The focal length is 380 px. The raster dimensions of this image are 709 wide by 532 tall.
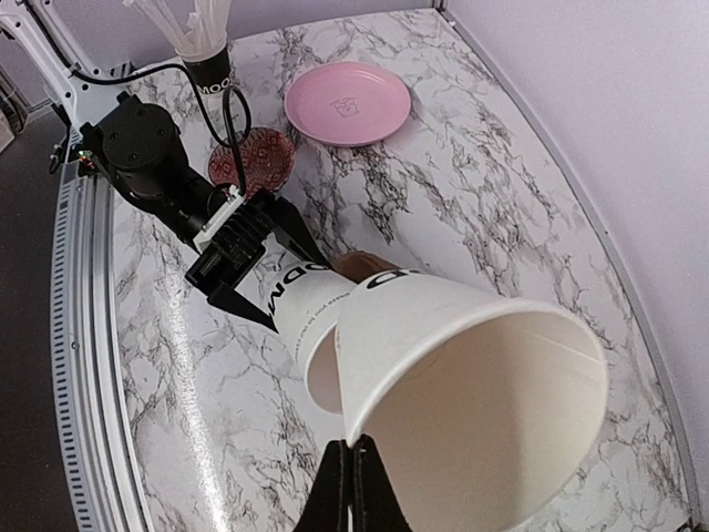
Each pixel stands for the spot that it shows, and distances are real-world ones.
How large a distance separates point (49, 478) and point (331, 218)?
549 millimetres

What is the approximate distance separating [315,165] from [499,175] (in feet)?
0.91

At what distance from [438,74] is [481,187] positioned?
257 mm

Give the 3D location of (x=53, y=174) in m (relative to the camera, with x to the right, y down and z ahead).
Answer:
(-0.545, -0.166, 0.557)

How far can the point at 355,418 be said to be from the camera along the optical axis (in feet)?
0.28

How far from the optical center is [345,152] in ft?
1.81

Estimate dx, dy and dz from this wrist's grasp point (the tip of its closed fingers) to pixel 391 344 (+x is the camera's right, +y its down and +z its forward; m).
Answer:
(0.011, -0.030, 0.008)

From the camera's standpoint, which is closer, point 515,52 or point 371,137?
point 371,137

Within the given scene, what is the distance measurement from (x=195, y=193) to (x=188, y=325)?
0.21 meters

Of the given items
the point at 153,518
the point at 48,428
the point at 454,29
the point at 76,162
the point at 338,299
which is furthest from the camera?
the point at 454,29

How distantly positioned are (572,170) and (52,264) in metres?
0.86

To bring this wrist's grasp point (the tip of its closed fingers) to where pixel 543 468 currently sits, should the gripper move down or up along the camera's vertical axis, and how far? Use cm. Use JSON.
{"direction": "down", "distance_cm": 2.6}

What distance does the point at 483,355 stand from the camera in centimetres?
15.7

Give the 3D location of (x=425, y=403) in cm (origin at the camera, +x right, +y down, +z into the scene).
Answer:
(3.6, 6.4, 16.3)

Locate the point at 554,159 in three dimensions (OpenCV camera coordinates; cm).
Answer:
(34.8, -17.4, 55.6)

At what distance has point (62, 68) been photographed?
25.1cm

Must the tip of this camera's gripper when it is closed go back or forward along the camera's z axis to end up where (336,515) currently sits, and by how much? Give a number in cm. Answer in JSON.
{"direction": "back", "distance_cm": 3.2}

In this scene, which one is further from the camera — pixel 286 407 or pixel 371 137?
pixel 371 137

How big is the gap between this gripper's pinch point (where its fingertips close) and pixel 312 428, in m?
0.34

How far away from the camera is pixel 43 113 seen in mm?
633

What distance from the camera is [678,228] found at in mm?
371

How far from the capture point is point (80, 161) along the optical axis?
0.55 meters

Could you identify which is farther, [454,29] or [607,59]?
[454,29]

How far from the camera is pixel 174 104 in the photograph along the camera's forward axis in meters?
0.61

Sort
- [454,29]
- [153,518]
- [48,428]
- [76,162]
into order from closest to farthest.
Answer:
[153,518]
[48,428]
[76,162]
[454,29]

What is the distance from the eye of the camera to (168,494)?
0.36 m

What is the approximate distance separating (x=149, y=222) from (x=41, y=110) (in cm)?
52.6
